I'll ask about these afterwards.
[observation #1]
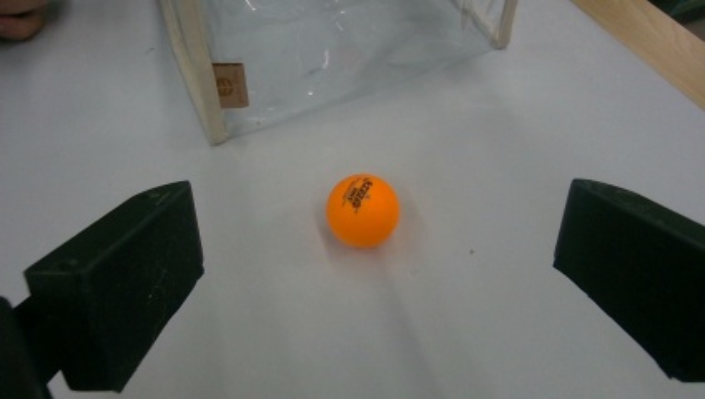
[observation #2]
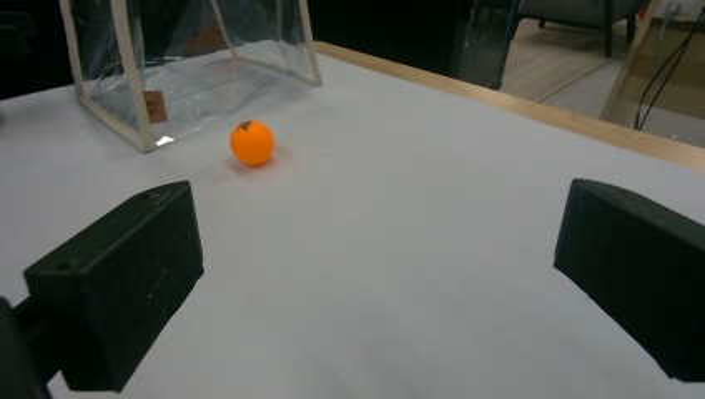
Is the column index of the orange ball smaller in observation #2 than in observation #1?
yes
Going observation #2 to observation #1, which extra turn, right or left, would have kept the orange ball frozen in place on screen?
right
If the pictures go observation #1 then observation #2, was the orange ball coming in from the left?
no
